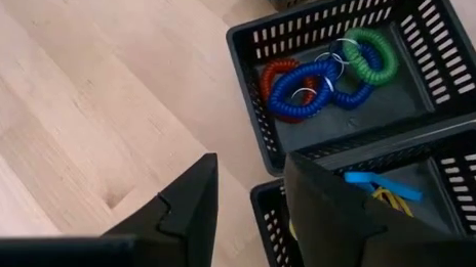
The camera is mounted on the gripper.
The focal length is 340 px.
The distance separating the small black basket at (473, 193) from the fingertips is 20.4 centimetres.
